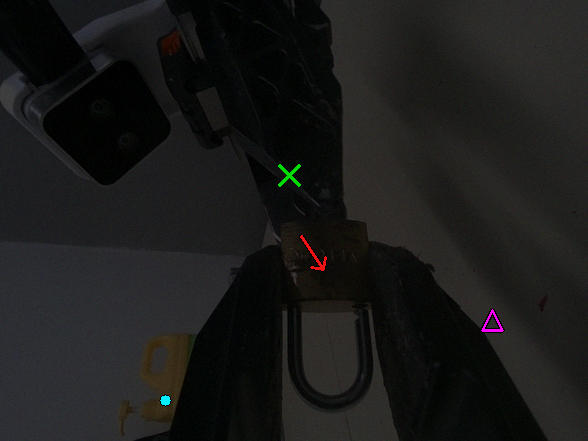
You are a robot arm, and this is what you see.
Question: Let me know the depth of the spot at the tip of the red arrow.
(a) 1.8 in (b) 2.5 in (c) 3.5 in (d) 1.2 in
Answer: c

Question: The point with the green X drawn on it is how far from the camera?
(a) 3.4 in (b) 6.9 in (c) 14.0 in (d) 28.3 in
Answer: a

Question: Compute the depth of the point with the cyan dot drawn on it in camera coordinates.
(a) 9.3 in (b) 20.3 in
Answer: b

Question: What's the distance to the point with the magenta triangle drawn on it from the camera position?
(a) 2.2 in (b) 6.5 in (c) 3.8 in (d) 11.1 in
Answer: b

